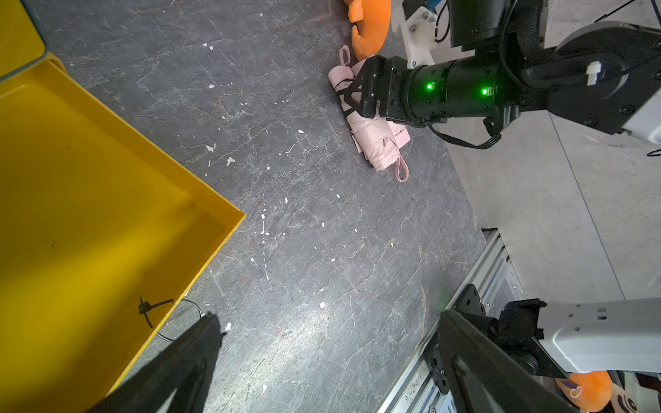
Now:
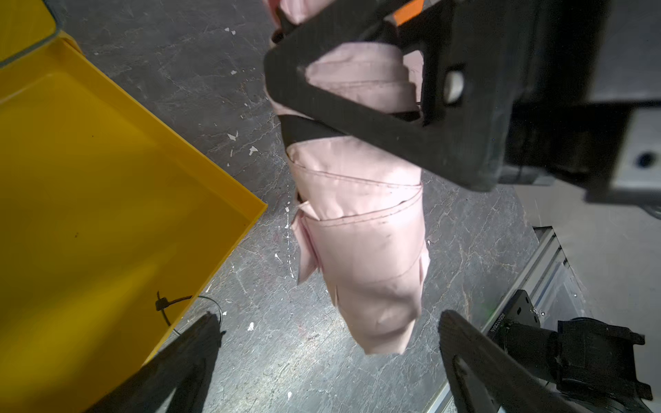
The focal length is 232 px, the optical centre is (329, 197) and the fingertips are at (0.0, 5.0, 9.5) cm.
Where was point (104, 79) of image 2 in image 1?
[86, 94]
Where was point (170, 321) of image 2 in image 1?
[153, 324]
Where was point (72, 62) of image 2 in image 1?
[54, 79]
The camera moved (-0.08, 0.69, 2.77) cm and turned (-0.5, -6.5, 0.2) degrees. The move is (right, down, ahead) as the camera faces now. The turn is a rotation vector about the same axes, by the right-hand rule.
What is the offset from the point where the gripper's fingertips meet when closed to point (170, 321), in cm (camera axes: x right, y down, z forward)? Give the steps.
Same point in image 1: (153, 324)
Lens distortion: small
With the camera's turn undone = (153, 324) rotated by (0.5, 6.5, -0.2) degrees = (192, 313)
Shift in x = 192 − 170 = 22 px
Pixels from centre = 192 − 329 = -137 px
Depth = (focal length × move right − pixels from centre × move ahead) / shift = (232 × (-0.08) − (-137) × 2.77) / 22 = (-18.56 − (-379.49)) / 22 = 360.93 / 22 = 16.4 cm
Right of the camera ≈ -11.3 cm
Down from the camera ≈ 8.3 cm
Offset = (right, down, depth) − fingertips = (-11.3, 8.3, 16.4) − (0.0, 5.0, 9.5) = (-11.3, 3.3, 6.9) cm
If I closed now, would that point be between the fingertips? no
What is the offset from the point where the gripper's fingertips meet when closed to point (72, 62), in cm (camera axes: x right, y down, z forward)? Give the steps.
Same point in image 1: (54, 79)
Lens distortion: small
With the camera's turn undone = (54, 79) rotated by (0.5, 6.5, -0.2) degrees = (109, 91)
Shift in x = 109 − 72 = 37 px
Pixels from centre = 109 − 329 = -220 px
Depth = (focal length × move right − pixels from centre × move ahead) / shift = (232 × (-0.08) − (-220) × 2.77) / 37 = (-18.56 − (-609.4)) / 37 = 590.84 / 37 = 16.0 cm
Right of the camera ≈ -17.8 cm
Down from the camera ≈ -8.8 cm
Offset = (right, down, depth) − fingertips = (-17.8, -8.8, 16.0) − (0.0, 5.0, 9.5) = (-17.8, -13.8, 6.5) cm
If I closed now, would that point be between the fingertips? no
